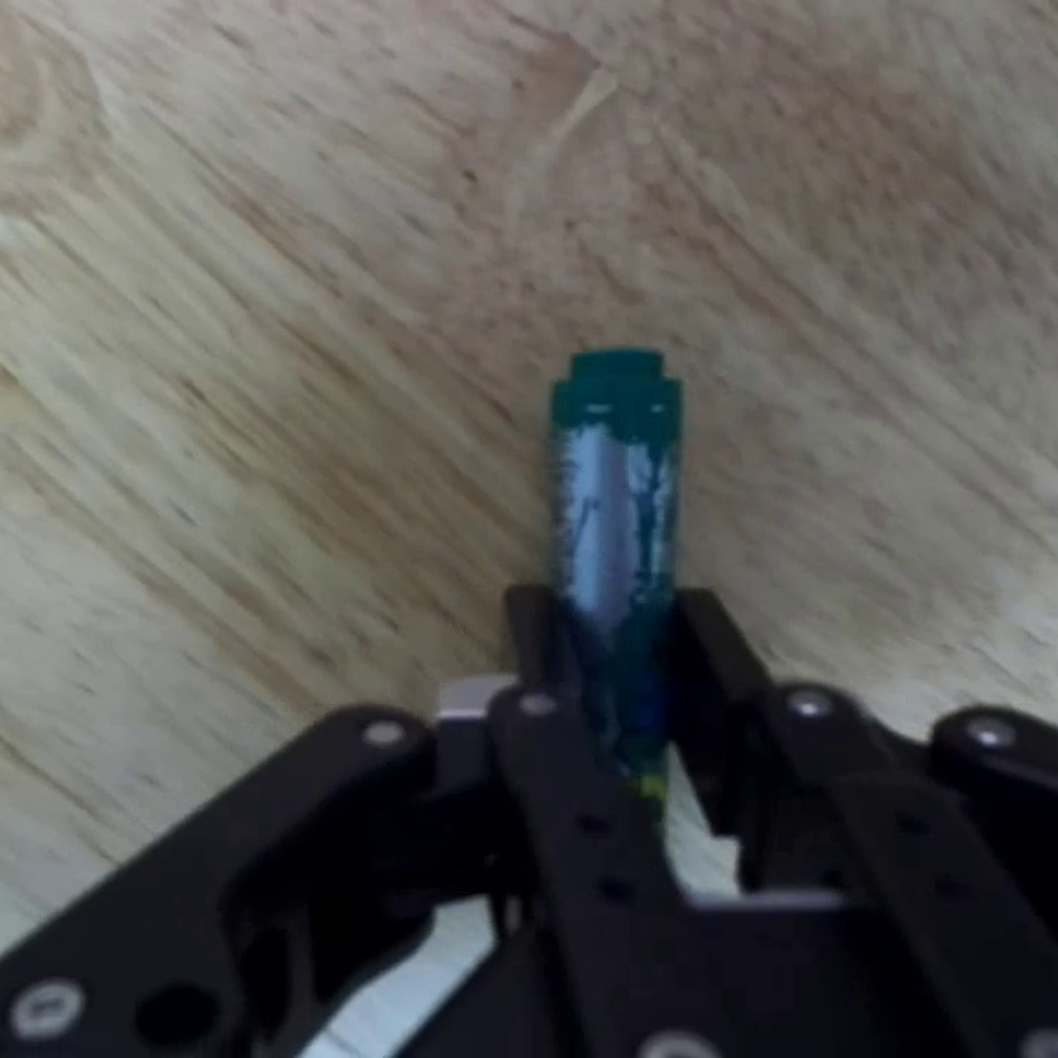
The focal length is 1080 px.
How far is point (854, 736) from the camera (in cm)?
12.1
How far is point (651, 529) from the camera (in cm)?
15.3
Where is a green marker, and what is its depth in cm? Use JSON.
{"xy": [616, 409], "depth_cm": 15.0}
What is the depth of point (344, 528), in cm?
17.3
